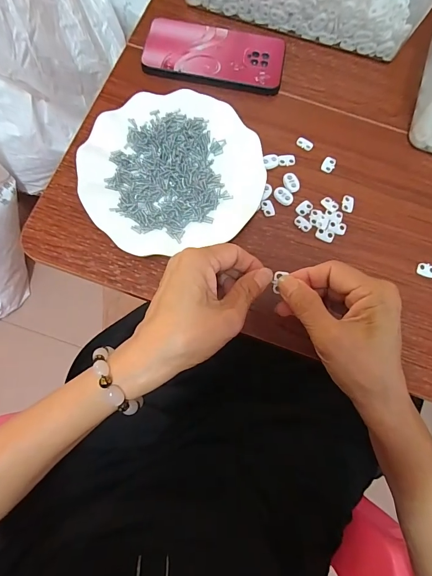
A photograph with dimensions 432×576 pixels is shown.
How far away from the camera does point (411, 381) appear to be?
1.059 ft

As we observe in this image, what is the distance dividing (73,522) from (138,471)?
73 mm

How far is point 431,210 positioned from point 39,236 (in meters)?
0.416

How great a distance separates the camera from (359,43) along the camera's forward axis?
15.92 inches

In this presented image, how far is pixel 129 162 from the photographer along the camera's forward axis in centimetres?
35.5

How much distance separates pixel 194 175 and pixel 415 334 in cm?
27.6

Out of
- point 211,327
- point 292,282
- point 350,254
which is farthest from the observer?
point 350,254

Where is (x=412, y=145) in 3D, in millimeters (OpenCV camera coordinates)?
(227, -165, 387)

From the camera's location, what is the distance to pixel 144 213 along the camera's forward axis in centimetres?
34.0

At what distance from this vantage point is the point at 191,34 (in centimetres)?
40.4

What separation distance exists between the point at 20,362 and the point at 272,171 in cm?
82.7

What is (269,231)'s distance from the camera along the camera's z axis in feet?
1.177

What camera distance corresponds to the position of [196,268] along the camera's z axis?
235mm

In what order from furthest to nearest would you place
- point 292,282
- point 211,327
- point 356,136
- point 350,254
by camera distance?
point 356,136
point 350,254
point 292,282
point 211,327

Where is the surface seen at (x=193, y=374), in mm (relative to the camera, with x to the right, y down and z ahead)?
(-30, 112, 436)

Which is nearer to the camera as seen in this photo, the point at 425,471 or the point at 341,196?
the point at 425,471

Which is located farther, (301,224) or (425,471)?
(301,224)

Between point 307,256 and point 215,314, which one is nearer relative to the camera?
point 215,314

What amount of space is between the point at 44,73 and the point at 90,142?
34.7cm

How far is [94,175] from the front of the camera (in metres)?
0.341

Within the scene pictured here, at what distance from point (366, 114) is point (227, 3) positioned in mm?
217

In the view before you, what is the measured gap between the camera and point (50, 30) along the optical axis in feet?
1.787

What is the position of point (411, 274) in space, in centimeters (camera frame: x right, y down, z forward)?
(20.3, -1.4, 34.8)
